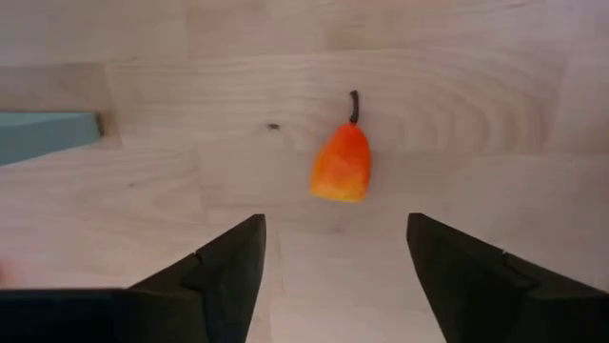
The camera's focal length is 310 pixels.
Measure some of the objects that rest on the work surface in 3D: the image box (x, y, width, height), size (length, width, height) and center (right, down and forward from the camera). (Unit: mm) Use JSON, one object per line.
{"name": "orange toy pear", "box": [310, 91, 61, 111], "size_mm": [44, 25, 26], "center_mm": [19, -12, 140]}

